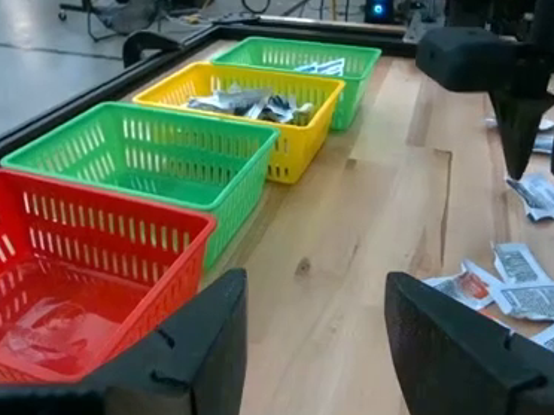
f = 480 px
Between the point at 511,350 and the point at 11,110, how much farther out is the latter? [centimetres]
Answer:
249.3 cm.
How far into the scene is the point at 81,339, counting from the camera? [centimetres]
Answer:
27.1 cm.
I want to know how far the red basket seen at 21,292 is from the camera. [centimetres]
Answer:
30.0 cm.
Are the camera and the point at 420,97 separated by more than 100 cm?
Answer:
No.
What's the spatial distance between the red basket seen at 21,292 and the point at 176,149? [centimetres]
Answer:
16.6 cm.
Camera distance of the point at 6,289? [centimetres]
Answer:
30.1 cm.
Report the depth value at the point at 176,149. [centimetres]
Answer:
40.7 cm.
